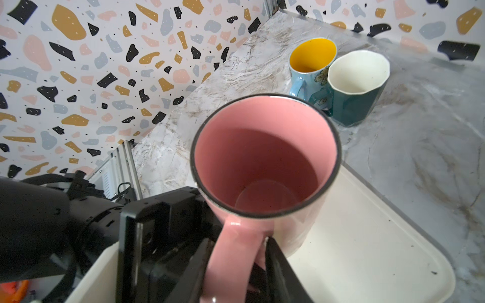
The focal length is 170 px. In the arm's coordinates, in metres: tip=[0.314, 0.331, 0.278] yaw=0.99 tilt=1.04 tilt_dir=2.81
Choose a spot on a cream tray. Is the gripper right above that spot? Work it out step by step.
Cream tray: at (368, 249)
Where the gripper would land: (236, 247)
Gap right in the picture ~ 0.114 m
Gap up in the picture ~ 0.001 m
Picture right, in the arm's axes = (cos(yaw), sin(yaw)) = (cos(0.99), sin(0.99)) = (0.549, 0.836)
Picture up, in the arm's axes = (-sin(yaw), cos(yaw)) = (-0.836, 0.549)
Move = gap right * picture right + gap up * picture up = 0.114 * (0.549, 0.836) + 0.001 * (-0.836, 0.549) = (0.062, 0.096) m
Target = tip + move = (0.314, 0.331) + (0.062, 0.096) = (0.376, 0.427) m
Distance to move = sqrt(0.062**2 + 0.096**2) = 0.114 m
Lined up (within 0.02 m)? 0.114 >= 0.02, so no
